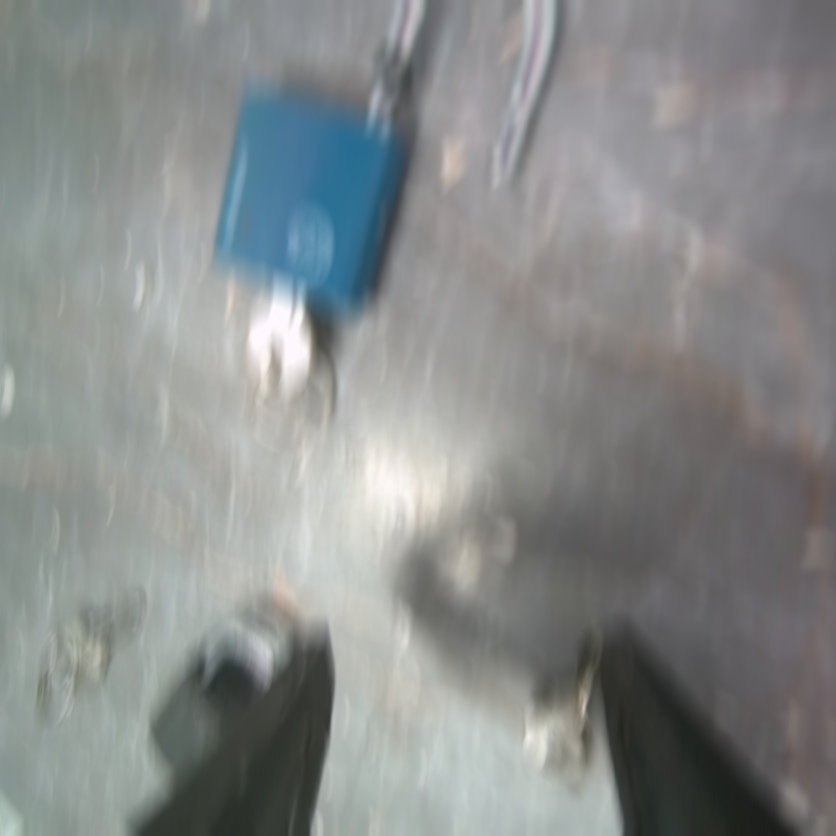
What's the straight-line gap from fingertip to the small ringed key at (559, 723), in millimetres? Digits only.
29

